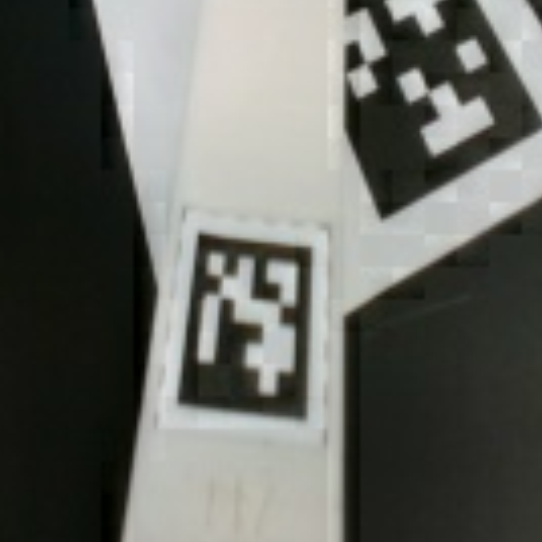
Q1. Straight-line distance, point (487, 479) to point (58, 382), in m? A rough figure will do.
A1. 0.09m

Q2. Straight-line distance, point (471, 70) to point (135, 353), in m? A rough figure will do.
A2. 0.10m

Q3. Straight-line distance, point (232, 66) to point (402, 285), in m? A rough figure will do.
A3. 0.05m

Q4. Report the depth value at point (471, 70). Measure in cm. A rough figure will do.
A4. 17cm

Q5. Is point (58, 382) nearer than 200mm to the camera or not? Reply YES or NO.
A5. YES

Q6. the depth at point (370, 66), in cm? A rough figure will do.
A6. 17cm

